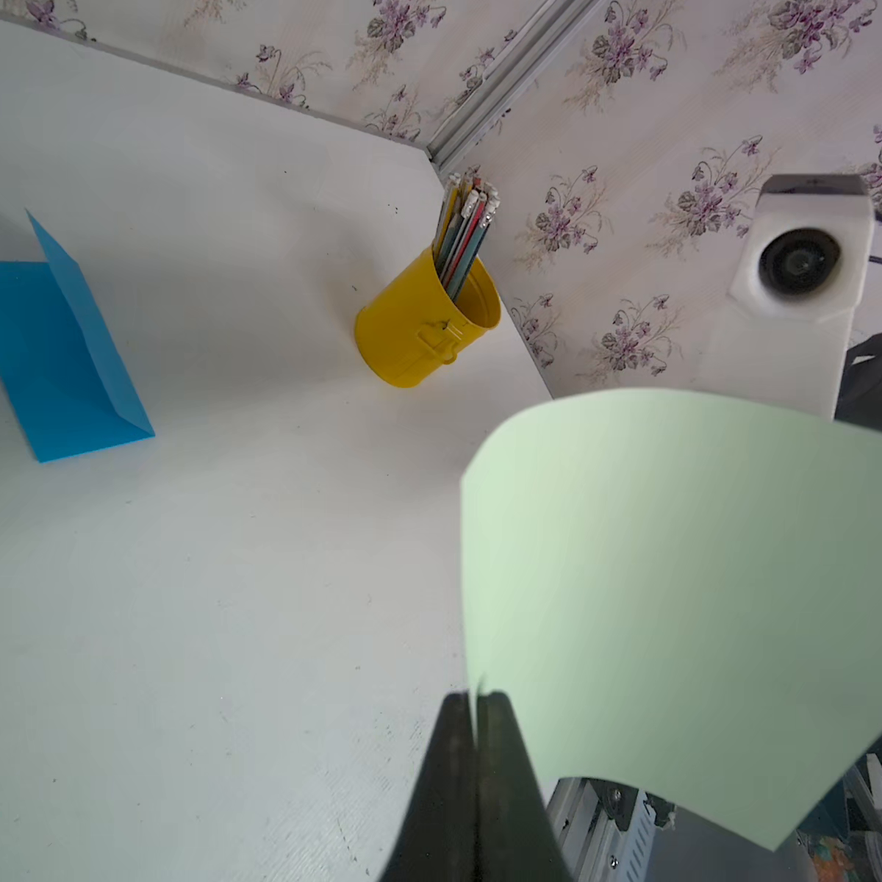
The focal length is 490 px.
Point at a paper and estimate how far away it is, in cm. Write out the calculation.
Location: (31, 307)
Endpoints: (10, 261), (97, 449)
Span in pixels = √((97 − 10)² + (449 − 261)²) = 207 px
Physical span ≈ 11.9 cm
Depth = focal length × physical span ÷ span in pixels = 490 × 11.9 ÷ 207 = 28.2 cm
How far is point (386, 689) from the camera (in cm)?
36.9
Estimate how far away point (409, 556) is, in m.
0.434
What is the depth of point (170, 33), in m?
0.455
